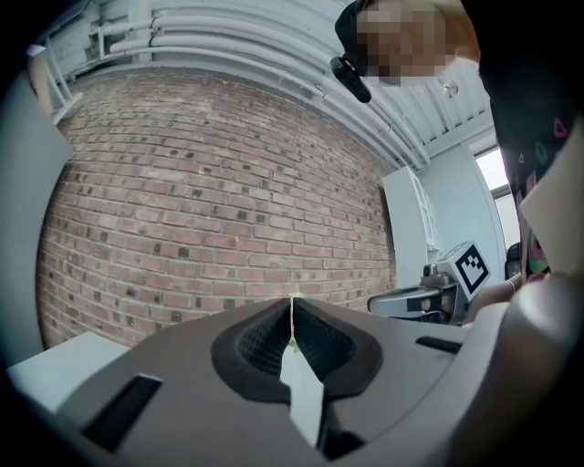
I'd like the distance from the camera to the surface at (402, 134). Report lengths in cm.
119cm
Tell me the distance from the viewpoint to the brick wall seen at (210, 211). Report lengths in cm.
50cm
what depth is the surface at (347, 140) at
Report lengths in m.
1.14m
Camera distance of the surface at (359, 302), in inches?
30in
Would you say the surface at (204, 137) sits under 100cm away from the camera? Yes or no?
yes
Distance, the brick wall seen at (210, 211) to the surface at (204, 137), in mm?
406mm
